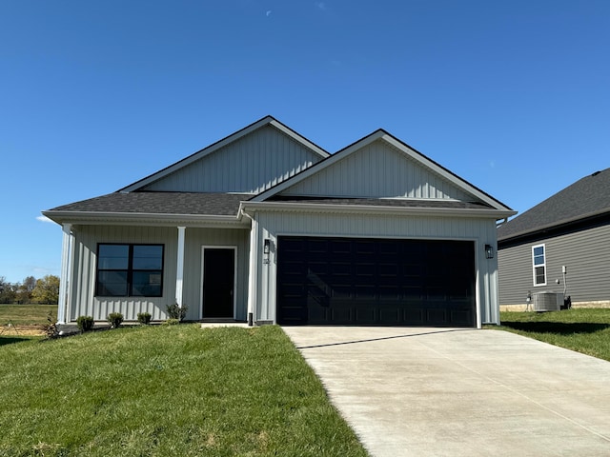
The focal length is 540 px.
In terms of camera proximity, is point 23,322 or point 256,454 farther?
point 23,322

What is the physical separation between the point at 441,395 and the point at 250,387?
8.10ft

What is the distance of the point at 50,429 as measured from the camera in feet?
18.8

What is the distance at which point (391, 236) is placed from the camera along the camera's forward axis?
543 inches

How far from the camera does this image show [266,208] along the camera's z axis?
43.9 feet

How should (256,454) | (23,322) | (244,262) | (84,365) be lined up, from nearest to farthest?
(256,454) → (84,365) → (244,262) → (23,322)

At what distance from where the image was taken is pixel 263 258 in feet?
43.5

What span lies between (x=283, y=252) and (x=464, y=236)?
15.4 ft

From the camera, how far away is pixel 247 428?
5.45 metres

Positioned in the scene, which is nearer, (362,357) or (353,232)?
(362,357)

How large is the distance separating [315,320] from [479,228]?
488 cm

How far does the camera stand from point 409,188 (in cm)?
1452

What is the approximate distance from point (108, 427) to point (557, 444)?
4558 millimetres

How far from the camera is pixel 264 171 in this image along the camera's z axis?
58.8 feet

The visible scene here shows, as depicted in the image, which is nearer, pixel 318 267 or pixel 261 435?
pixel 261 435

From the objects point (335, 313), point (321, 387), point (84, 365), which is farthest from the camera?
point (335, 313)

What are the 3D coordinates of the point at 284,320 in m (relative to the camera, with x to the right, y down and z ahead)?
(-0.50, 2.24, 13.25)

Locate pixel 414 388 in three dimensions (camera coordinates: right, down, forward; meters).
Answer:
(1.46, 2.15, 7.29)

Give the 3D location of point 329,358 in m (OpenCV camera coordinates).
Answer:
(0.40, 2.15, 8.97)

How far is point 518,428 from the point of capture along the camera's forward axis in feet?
19.0

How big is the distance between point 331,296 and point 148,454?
342 inches

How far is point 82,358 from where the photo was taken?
30.7 feet

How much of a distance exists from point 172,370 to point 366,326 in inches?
255
